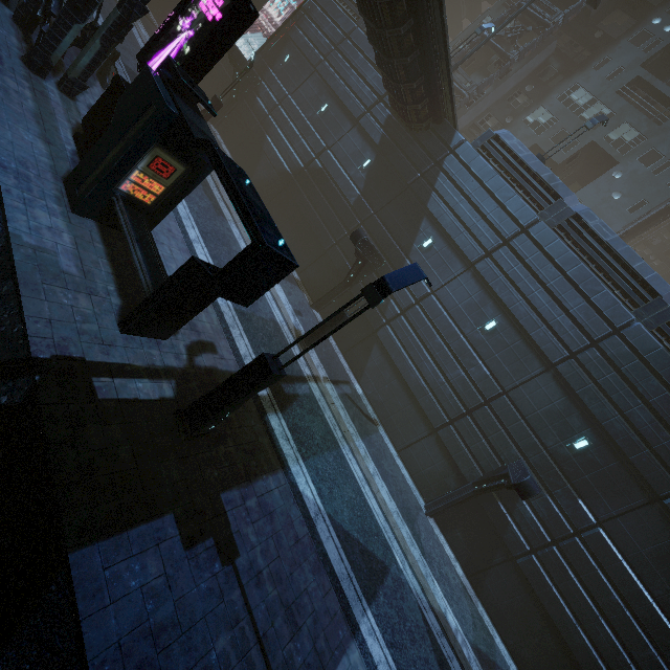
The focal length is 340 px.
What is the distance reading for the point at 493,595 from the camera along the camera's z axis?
48.0 feet

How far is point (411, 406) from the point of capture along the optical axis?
17.2 metres

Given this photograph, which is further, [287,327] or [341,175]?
[341,175]

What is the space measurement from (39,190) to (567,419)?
19319mm

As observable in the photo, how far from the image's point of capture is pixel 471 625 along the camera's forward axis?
12688 mm

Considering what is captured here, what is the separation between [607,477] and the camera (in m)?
13.7

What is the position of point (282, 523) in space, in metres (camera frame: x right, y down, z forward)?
(-1.21, 4.32, 7.65)

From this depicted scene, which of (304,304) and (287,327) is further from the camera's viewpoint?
(304,304)

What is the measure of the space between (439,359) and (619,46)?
33814 mm

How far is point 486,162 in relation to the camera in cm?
1730

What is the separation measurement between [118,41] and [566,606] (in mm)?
25684

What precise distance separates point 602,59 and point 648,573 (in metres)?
38.0

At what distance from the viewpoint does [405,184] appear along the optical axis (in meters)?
19.2

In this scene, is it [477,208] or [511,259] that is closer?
[511,259]

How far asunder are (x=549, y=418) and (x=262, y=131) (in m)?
25.2

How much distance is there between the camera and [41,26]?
973cm

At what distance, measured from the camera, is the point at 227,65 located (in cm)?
2664

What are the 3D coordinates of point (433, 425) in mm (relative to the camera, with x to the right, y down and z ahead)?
(4859, 4447, 16453)

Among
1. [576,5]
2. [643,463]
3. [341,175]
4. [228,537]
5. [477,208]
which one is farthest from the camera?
[576,5]

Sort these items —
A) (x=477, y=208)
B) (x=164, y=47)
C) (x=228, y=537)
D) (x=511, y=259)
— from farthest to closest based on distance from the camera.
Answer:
(x=477, y=208), (x=511, y=259), (x=164, y=47), (x=228, y=537)

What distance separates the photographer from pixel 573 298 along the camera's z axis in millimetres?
14867

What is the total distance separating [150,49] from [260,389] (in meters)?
9.74

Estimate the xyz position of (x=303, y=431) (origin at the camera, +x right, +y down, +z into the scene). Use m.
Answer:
(-1.02, 3.10, 10.73)
